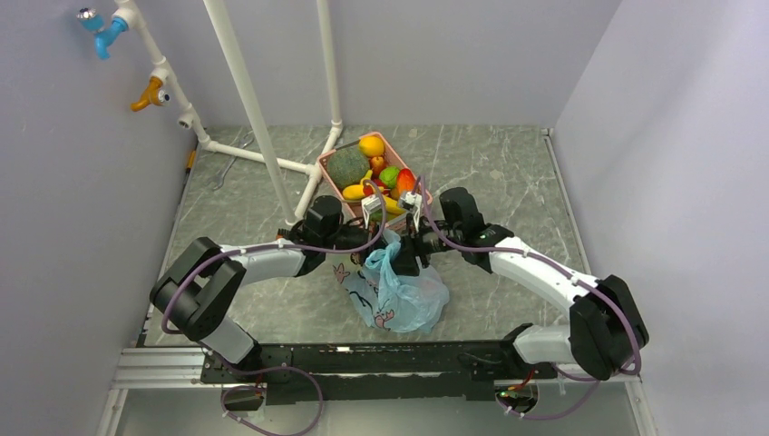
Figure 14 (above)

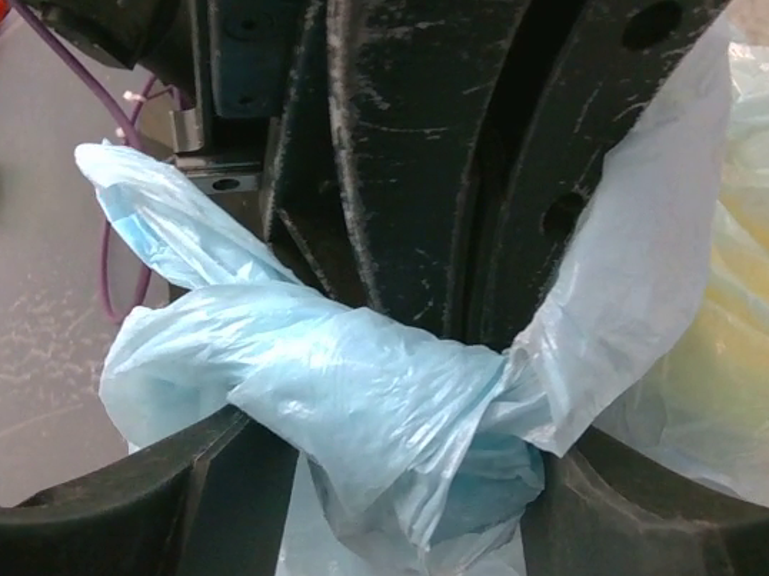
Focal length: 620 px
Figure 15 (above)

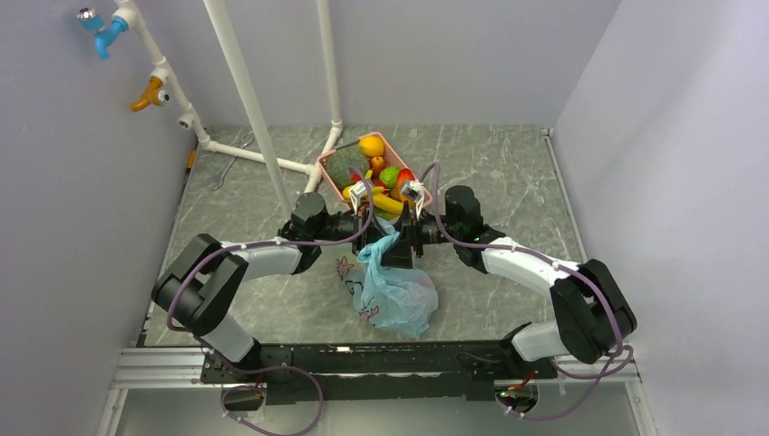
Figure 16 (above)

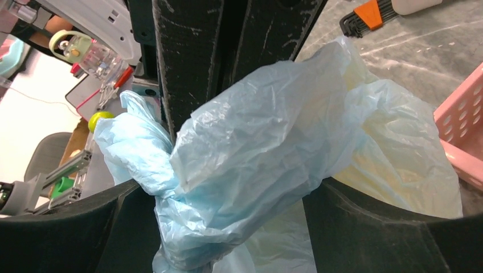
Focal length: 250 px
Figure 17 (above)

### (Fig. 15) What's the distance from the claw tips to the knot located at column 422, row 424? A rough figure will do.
6 centimeters

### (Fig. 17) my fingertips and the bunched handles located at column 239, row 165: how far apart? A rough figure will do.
7 centimeters

